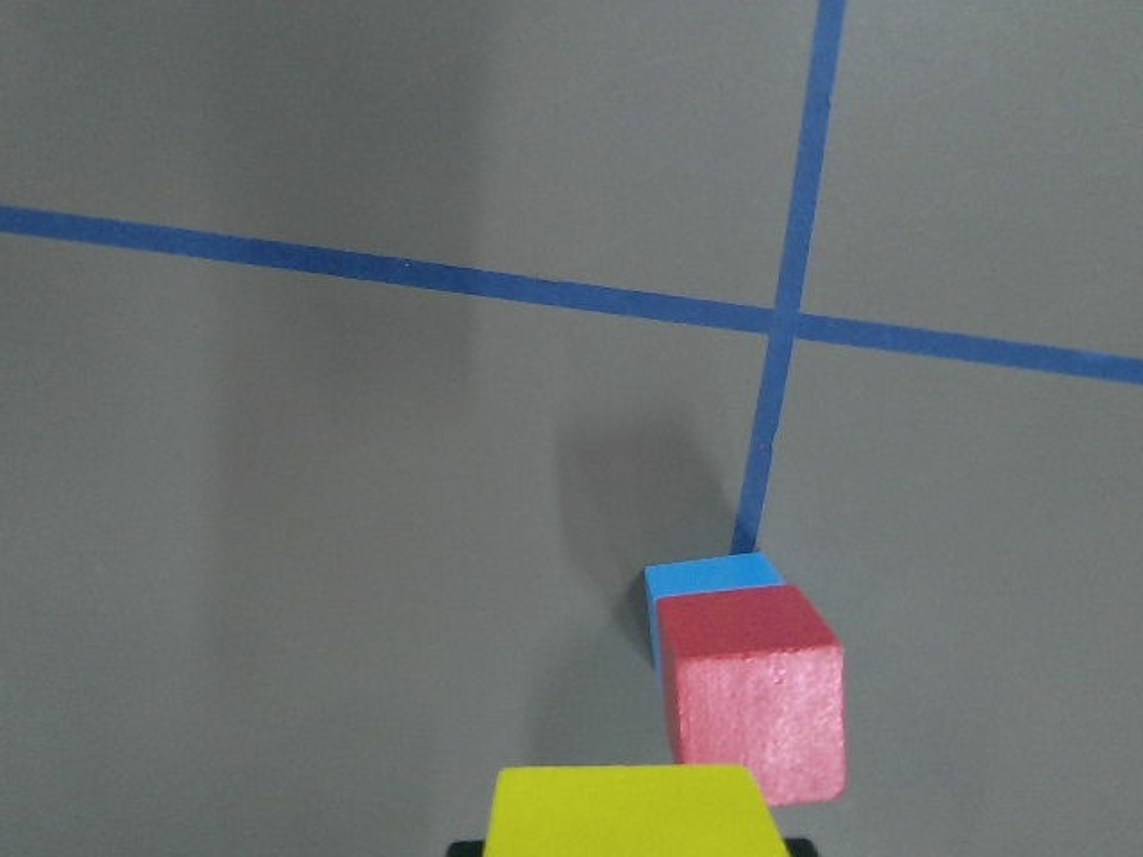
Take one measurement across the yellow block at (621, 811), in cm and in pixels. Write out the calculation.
Actual size ≈ 4.8 cm
Edge pixels: (492, 811), (768, 811)
Size in the image = 768 − 492 = 276 px
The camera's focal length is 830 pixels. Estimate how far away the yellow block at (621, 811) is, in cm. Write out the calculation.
Distance from the camera = focal length × actual size ÷ size in the image = 830 × 4.8 ÷ 276 = 14.4 cm
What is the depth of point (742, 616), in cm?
27.3
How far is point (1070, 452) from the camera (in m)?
0.336
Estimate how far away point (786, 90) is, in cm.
30.9
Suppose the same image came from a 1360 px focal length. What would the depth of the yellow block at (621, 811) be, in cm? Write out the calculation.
Distance from the camera = focal length × actual size ÷ size in the image = 1360 × 4.8 ÷ 276 = 23.7 cm
